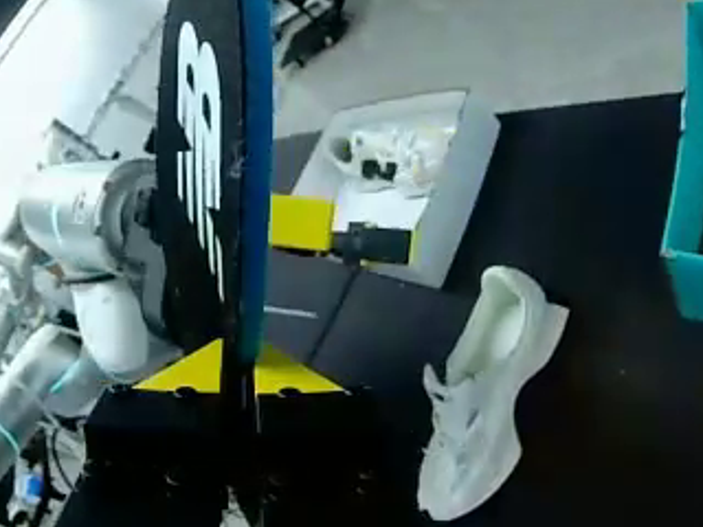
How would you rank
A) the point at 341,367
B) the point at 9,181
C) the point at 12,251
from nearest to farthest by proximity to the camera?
the point at 341,367
the point at 12,251
the point at 9,181

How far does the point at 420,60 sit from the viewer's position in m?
2.443

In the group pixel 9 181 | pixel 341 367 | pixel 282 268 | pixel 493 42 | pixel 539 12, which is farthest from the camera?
pixel 9 181

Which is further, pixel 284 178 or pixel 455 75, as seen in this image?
pixel 455 75

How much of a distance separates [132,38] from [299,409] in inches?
201.11

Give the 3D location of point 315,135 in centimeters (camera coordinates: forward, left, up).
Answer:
(121.7, 9.4, 34.4)

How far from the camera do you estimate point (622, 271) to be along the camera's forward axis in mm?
483

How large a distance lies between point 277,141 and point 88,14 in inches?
158.29

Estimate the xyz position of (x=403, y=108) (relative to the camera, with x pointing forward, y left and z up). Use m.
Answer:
(0.795, -0.098, 0.269)

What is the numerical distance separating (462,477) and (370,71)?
279.3 cm

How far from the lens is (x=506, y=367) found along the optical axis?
1.501 ft

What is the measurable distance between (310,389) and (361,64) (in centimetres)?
318.3

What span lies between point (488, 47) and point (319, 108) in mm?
1439

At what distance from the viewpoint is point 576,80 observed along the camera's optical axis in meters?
1.576

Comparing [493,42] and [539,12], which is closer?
[539,12]

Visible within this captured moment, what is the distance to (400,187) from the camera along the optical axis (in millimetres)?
817

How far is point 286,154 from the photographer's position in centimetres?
129.6

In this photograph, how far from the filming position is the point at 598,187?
1.797 ft

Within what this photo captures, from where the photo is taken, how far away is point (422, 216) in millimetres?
638

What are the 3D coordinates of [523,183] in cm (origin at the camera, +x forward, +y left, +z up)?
(64.6, -25.7, 10.5)

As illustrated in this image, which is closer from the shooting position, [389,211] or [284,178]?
[389,211]

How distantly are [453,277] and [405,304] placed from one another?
0.090 metres

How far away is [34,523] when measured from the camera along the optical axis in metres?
1.489
